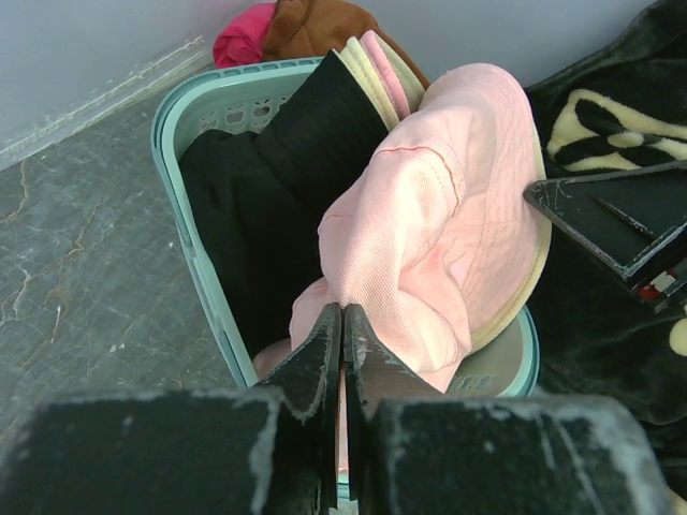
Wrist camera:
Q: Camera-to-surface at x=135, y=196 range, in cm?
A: 42.5 cm
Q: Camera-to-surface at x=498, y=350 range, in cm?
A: 29.6 cm
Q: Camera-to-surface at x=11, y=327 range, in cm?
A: 35.3 cm
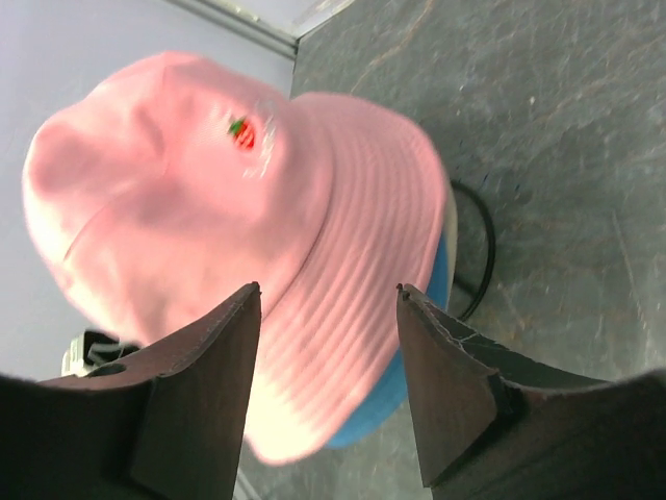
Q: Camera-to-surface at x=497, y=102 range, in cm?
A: 33.3 cm
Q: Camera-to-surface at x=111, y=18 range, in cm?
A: 62.1 cm
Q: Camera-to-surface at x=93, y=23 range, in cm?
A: 60.9 cm
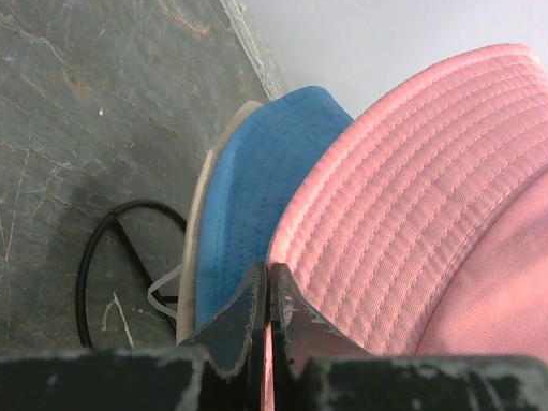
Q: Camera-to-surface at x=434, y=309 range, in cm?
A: 16.6 cm
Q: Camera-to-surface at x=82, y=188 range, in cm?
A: 26.0 cm
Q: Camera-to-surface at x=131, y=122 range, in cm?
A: 31.2 cm
